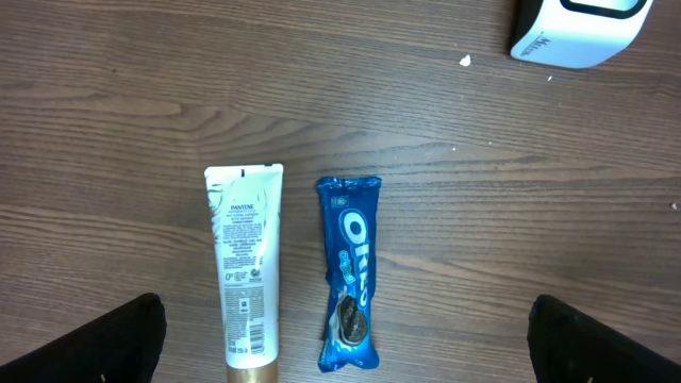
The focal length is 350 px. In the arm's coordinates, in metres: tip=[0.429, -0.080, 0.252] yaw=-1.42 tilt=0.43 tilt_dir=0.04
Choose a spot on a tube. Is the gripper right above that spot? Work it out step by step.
Tube: pixel (245, 186)
Where the gripper would land: (329, 220)
Offset right in the image ≈ -0.082 m
Offset up in the image ≈ 0.031 m
Image right, in the arm's axes = (cos(yaw), sin(yaw)) = (cos(-1.42), sin(-1.42)) = (0.150, -0.989)
Image up, in the arm's axes = (-sin(yaw), cos(yaw)) = (0.989, 0.150)
Move = offset right × image right + offset up × image up = -0.082 × (0.150, -0.989) + 0.031 × (0.989, 0.150) = (0.018, 0.086) m
Goal = tip + move = (0.429, -0.080) + (0.018, 0.086) = (0.447, 0.006) m
Length of the move = √(0.018² + 0.086²) = 0.088 m
Lined up (within 0.02 m)? 0.088 ≥ 0.02, so no
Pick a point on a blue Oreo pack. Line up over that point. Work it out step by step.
Blue Oreo pack: pixel (348, 196)
Where the gripper would land: (329, 220)
Offset right in the image ≈ 0.018 m
Offset up in the image ≈ 0.023 m
Image right, in the arm's axes = (cos(yaw), sin(yaw)) = (cos(-1.42), sin(-1.42)) = (0.150, -0.989)
Image up, in the arm's axes = (-sin(yaw), cos(yaw)) = (0.989, 0.150)
Move = offset right × image right + offset up × image up = 0.018 × (0.150, -0.989) + 0.023 × (0.989, 0.150) = (0.025, -0.014) m
Goal = tip + move = (0.429, -0.080) + (0.025, -0.014) = (0.454, -0.094) m
Length of the move = √(0.025² + (-0.014)²) = 0.029 m
Lined up to begin with (within 0.02 m)? 0.029 ≥ 0.02, so no
